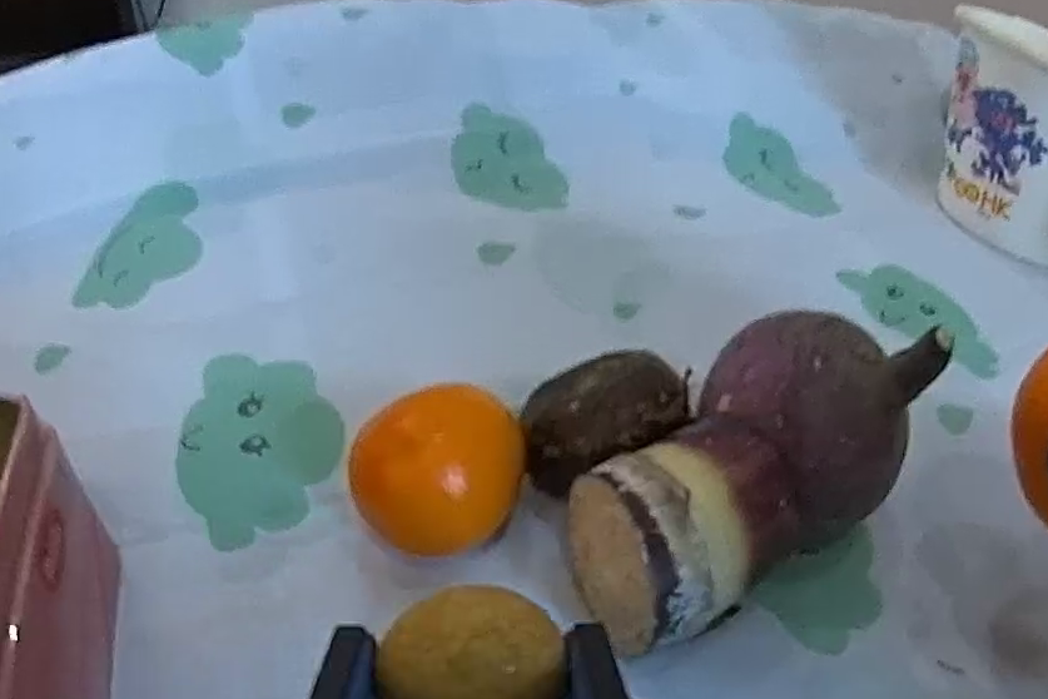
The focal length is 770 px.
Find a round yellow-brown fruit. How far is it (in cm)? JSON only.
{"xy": [473, 663], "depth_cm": 10.6}
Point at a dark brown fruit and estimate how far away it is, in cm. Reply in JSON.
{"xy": [612, 403], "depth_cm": 16.4}
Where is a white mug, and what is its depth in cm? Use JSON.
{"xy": [1043, 120], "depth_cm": 22.3}
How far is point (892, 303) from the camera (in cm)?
23.2
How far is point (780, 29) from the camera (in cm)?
31.8
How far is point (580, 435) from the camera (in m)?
0.162
